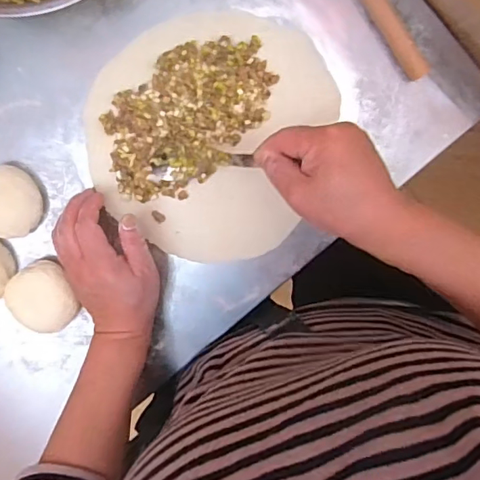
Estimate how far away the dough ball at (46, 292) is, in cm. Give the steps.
Endpoints: (22, 268), (58, 332)
Physical size: about 6.9 cm
Size in the image = sqrt((58 - 22)^2 + (332 - 268)^2) = 73 px
Focal length: about 510 px
Depth = focal length * physical size / size in the image = 510 * 6.9 / 73 = 48.2 cm
